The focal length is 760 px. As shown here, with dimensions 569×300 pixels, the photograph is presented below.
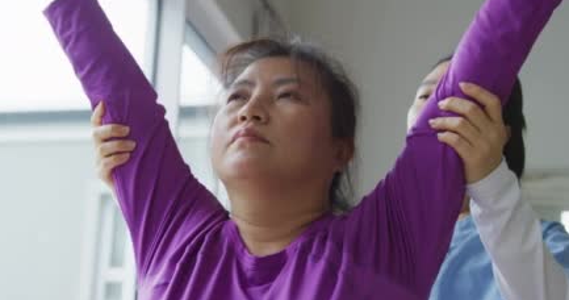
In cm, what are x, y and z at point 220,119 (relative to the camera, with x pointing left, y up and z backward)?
(7, 3, -85)

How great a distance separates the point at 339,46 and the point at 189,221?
2.36 metres

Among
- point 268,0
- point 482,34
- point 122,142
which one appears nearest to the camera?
point 482,34

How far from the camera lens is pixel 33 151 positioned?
6.16ft

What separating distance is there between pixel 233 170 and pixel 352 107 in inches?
9.3

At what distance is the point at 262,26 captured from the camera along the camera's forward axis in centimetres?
268

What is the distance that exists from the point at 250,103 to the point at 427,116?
19 cm

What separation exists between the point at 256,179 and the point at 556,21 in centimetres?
245

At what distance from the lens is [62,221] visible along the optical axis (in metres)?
1.98

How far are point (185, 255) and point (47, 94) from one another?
116 cm

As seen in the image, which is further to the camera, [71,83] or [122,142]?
[71,83]

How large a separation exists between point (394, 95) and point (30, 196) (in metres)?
1.61

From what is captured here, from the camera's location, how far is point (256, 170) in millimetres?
776

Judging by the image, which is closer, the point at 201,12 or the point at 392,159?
the point at 201,12

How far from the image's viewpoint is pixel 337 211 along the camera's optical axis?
0.94m

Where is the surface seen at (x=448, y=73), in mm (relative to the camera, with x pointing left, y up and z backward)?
(-159, 74, -732)

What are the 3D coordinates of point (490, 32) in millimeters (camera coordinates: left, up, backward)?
(-189, 108, -694)

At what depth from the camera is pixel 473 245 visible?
114 cm

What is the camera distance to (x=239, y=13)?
2.47 meters

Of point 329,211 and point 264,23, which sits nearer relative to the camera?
point 329,211

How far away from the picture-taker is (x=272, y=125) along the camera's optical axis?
803 millimetres

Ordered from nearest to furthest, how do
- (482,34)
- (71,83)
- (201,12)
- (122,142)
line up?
(482,34) < (122,142) < (71,83) < (201,12)

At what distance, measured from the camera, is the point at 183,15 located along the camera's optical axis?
2080 mm
